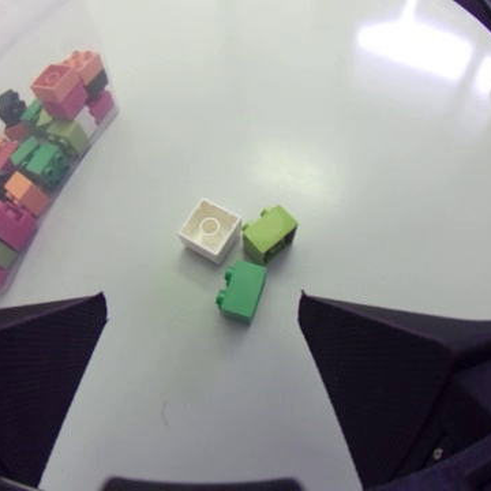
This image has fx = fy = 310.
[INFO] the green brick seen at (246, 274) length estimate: 33 mm
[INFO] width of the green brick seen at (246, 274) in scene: 20 mm
